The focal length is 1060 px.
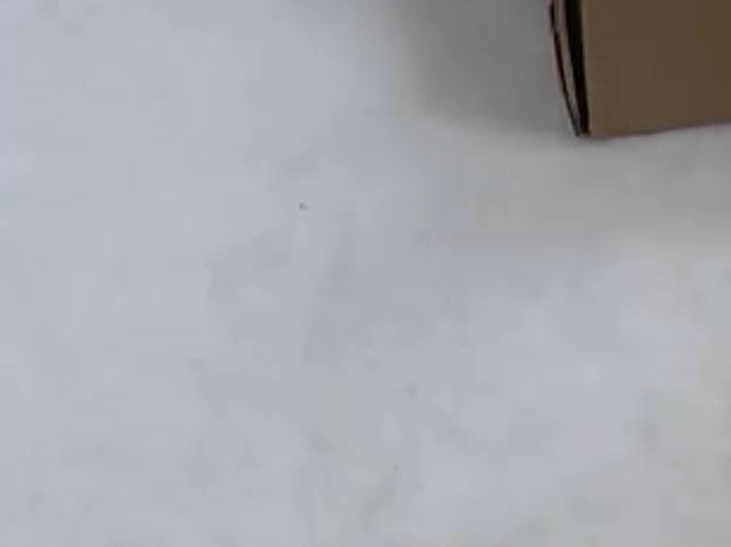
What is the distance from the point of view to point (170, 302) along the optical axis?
242 mm

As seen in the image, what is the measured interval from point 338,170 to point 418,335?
0.053 meters

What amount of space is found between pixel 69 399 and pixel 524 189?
0.107 meters

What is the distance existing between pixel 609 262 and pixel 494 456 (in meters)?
0.051

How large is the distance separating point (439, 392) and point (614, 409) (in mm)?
35

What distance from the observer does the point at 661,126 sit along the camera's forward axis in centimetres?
23.5

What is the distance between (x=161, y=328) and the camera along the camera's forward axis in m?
0.238

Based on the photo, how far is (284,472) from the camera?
209 millimetres

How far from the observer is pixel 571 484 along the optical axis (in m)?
0.191

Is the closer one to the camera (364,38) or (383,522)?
(383,522)

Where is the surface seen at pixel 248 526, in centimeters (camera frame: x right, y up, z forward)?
(-2.2, -4.8, 20.3)

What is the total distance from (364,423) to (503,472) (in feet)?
0.102

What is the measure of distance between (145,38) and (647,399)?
6.76 inches

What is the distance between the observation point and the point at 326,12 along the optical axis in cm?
29.0

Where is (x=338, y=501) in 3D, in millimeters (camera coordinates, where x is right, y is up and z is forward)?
(-5, -43, 202)

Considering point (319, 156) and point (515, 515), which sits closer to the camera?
point (515, 515)

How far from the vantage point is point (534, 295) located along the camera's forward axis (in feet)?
0.725

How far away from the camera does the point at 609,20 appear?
0.214m

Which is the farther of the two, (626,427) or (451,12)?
(451,12)

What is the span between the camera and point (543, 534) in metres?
0.186

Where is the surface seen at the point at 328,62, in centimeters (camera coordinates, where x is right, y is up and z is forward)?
(-0.9, 5.3, 27.9)
